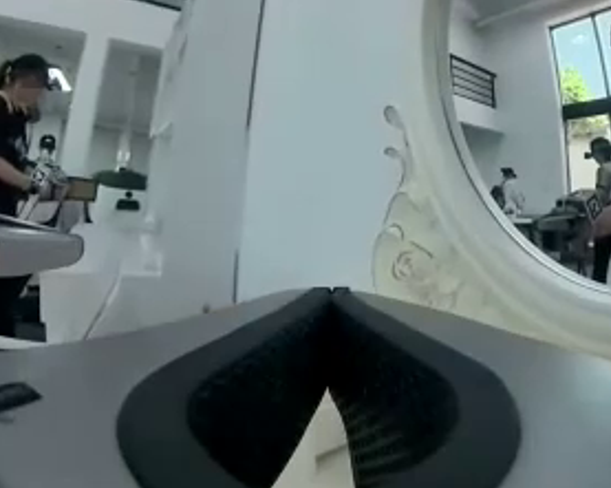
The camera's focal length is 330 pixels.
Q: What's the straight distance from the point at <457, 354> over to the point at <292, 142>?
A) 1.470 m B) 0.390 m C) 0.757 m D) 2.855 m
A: C
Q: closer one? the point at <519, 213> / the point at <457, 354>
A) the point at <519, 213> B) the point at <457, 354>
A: B
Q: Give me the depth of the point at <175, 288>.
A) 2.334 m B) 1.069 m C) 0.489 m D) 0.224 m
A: B
